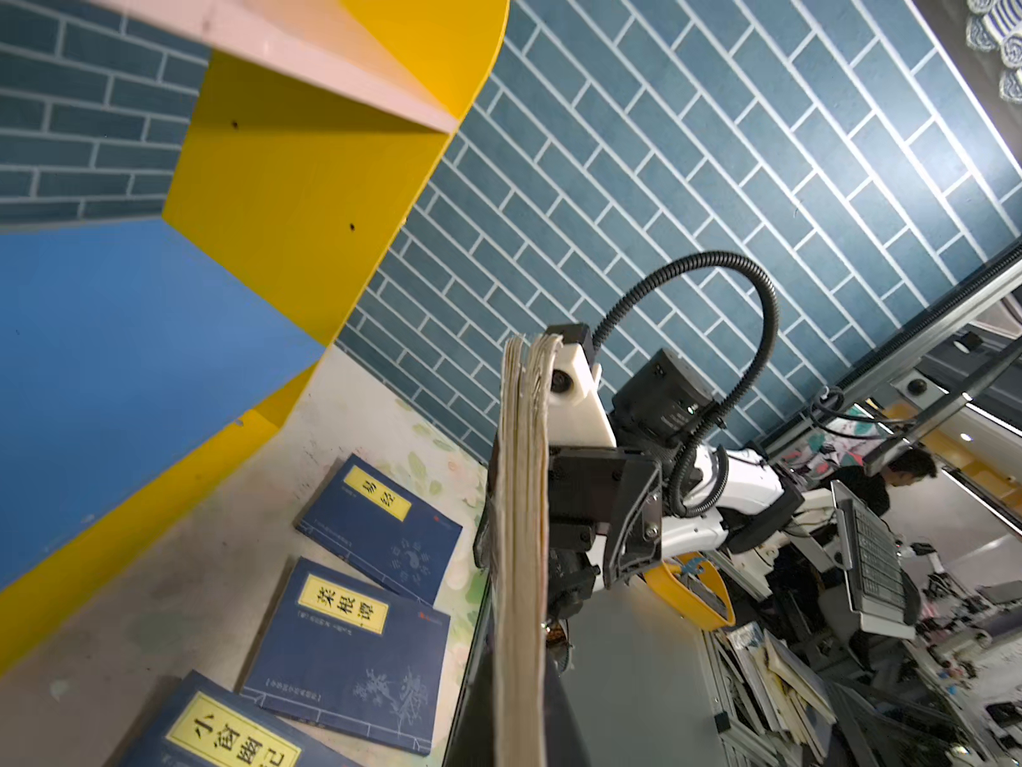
**How long would the navy book at (348, 661) be if I held it up to a ruler?
a: 11.9 centimeters b: 18.7 centimeters c: 29.3 centimeters**
b

**Compute the depth of the navy book at (348, 661) in camera coordinates.
a: 42.9 centimeters b: 30.4 centimeters c: 21.5 centimeters d: 60.5 centimeters**
a

